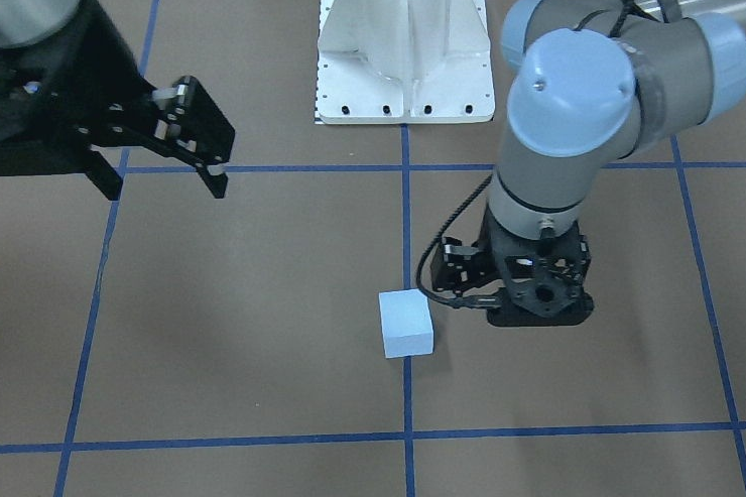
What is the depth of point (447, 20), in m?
0.992
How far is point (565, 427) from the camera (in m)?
0.849
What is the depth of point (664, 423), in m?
0.855
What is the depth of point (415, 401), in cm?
85.0
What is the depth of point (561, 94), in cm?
43.2
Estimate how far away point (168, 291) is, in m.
0.894
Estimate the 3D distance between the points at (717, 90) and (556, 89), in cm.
14.1
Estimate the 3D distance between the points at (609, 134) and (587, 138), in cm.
1.7
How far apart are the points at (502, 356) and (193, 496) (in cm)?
40.1
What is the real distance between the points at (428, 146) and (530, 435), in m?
0.452
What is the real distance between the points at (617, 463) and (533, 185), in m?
0.443
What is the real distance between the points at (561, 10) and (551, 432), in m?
0.467
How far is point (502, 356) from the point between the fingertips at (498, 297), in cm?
16.0
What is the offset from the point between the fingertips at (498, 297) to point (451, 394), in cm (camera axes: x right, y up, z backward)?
-5.1, -11.0, -12.0
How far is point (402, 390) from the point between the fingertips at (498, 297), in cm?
19.4
